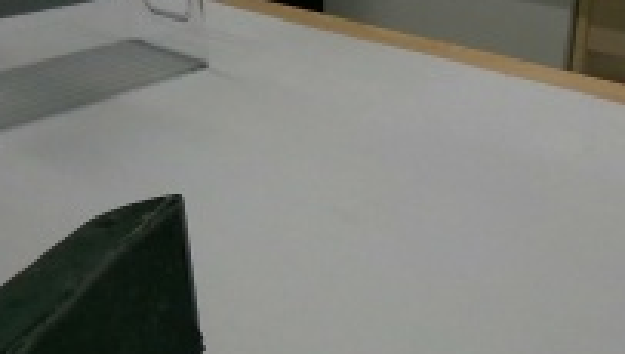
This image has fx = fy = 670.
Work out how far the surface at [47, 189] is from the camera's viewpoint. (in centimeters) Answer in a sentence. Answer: The surface at [47, 189] appears at a camera distance of 35.2 cm.
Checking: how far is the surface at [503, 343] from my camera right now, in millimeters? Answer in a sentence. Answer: The range from the camera to the surface at [503, 343] is 229 mm.
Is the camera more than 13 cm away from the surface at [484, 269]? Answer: Yep
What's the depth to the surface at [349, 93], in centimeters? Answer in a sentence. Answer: Measured from the camera, the surface at [349, 93] is 44.7 cm away.
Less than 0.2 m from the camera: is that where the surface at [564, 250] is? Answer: Nope
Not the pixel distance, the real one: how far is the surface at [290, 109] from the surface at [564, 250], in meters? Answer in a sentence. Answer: Measured in 3D, the distance from the surface at [290, 109] to the surface at [564, 250] is 0.210 m.
